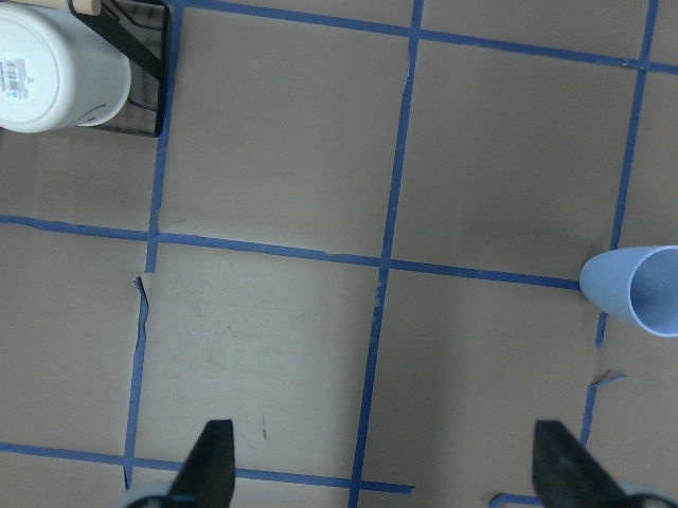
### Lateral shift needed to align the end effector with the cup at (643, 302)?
From here, 11.1 in right.

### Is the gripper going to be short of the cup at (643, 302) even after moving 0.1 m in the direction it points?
Yes

